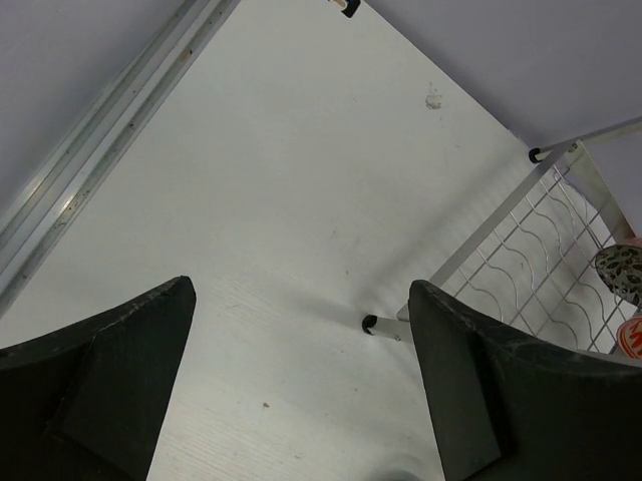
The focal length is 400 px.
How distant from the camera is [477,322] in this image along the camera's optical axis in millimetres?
99

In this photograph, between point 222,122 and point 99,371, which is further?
point 222,122

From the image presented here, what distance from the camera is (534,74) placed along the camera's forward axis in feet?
1.61

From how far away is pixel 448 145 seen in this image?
1.752ft

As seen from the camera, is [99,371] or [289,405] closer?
[99,371]

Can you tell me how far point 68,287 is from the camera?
352mm

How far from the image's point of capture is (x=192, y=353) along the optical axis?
1.265 feet

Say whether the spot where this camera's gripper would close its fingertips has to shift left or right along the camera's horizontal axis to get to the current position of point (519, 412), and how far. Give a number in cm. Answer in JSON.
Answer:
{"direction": "right", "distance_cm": 4.2}

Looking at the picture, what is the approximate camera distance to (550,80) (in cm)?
48.8

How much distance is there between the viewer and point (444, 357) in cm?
10.8

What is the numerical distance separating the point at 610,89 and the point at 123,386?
1.908ft

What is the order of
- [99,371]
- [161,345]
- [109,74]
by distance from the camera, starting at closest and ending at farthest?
[99,371] < [161,345] < [109,74]

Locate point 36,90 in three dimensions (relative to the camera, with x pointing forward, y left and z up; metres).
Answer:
(0.306, 0.218, 0.121)

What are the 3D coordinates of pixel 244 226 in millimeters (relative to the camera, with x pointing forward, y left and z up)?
(417, 73, 18)

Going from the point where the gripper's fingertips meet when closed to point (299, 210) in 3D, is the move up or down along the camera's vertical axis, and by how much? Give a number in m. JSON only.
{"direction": "up", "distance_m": 0.054}

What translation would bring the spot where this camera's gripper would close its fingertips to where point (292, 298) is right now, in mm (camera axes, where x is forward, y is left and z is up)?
(281, 18, -42)

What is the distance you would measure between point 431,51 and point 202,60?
0.31 m

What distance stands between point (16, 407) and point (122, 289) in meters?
0.33

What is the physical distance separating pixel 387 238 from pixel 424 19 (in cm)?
28.2

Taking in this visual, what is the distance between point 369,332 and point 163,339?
0.36 m

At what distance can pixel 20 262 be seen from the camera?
1.137ft

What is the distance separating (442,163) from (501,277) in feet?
0.54

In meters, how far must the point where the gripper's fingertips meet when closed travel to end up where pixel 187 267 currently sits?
0.27

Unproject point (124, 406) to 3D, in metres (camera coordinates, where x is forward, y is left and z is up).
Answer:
(0.099, 0.048, -0.041)

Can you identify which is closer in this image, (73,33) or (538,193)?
(73,33)

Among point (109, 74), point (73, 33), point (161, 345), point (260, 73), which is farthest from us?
point (260, 73)

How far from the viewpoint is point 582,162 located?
1.799ft
